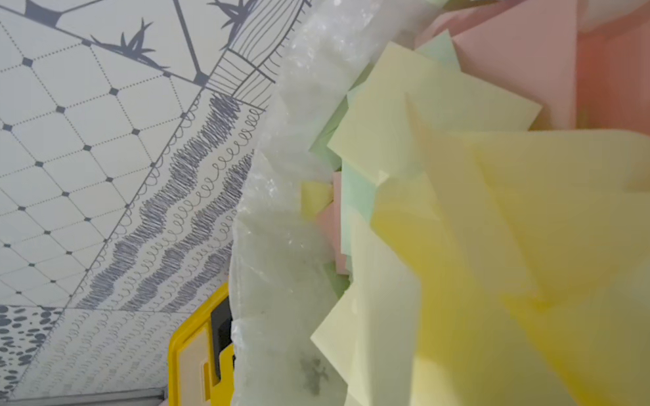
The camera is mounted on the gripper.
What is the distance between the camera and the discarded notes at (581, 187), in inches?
About 4.1 in
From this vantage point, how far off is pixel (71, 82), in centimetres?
About 33.9 cm
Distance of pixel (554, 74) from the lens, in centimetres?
About 12.9 cm
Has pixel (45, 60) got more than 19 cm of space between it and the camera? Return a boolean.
True
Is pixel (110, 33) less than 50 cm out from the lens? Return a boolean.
True
